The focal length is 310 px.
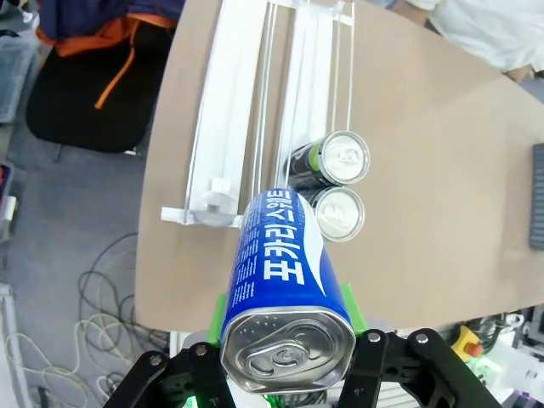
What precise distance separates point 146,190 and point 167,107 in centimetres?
11.9

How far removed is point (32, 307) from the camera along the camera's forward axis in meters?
1.082

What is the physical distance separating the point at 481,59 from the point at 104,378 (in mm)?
1862

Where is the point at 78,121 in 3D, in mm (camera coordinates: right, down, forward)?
(-613, -301, 775)

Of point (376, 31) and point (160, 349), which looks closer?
point (376, 31)

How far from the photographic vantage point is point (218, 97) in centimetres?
40.0

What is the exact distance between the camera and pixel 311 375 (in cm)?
11.3

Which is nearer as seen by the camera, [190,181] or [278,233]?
[278,233]

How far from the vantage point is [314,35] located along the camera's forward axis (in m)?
0.434

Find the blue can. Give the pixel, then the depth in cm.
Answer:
(280, 272), 11.8 cm

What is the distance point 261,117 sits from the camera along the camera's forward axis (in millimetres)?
420

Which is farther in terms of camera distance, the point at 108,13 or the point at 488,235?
the point at 108,13

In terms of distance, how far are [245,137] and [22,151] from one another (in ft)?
4.404

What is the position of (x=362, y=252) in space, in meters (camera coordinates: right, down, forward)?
(0.134, 0.052, 0.472)

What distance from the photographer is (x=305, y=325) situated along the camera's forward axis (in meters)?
0.103

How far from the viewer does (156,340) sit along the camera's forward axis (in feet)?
4.072

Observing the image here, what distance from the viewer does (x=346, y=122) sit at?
45.7cm

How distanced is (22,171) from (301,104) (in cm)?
138.1
